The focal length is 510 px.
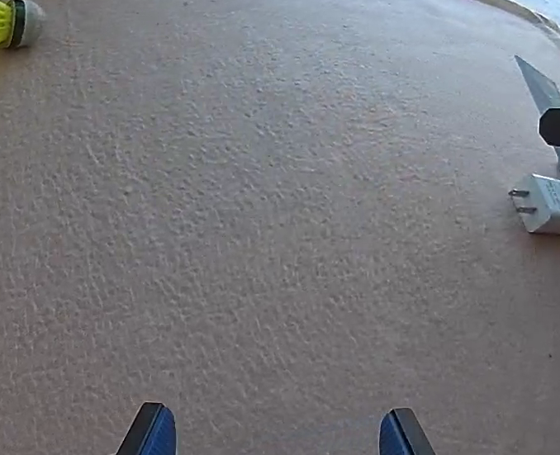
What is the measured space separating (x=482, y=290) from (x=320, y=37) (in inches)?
7.86

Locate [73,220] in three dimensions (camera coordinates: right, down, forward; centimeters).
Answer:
(-8.7, -0.4, 20.3)

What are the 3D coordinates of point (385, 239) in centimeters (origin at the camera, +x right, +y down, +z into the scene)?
(5.4, 0.6, 25.6)

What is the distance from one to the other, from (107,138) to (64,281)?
7.8 cm

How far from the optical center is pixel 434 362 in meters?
0.226

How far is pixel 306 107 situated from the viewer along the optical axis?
11.41 inches

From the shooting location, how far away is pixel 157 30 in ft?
0.939

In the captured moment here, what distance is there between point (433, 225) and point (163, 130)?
15.3 cm

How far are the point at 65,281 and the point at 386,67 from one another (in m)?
0.263

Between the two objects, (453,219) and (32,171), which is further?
(453,219)

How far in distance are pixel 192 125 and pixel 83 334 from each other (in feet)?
0.400

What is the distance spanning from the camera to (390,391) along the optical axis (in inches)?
8.29

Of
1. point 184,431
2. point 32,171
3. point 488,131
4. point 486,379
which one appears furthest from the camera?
point 488,131

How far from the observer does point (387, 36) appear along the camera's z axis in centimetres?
37.3

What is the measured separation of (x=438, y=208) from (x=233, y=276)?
135mm

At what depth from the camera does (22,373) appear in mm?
163

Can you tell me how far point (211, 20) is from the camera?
0.309 metres

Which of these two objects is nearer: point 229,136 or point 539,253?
point 229,136

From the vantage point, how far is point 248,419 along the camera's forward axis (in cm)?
18.3

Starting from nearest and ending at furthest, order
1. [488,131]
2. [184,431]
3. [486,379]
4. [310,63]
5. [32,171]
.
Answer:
[184,431] → [32,171] → [486,379] → [310,63] → [488,131]

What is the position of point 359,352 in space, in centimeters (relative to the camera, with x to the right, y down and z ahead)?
(3.5, 5.4, 21.6)

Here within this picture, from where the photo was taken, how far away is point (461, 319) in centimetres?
24.6

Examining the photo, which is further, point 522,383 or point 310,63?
point 310,63
